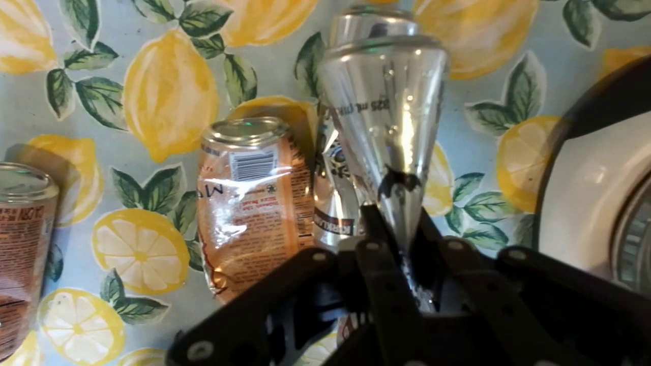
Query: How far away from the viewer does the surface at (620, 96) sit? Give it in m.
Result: Looks like 0.240 metres.
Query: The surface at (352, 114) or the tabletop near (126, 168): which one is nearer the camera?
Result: The surface at (352, 114) is the nearer one.
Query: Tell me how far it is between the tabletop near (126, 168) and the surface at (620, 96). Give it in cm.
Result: I'd say 34.8 centimetres.
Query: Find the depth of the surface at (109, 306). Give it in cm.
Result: 32.1 centimetres from the camera.
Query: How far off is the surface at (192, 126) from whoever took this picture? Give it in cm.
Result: It's about 27.7 centimetres away.
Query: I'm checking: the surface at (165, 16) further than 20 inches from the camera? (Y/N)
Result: N
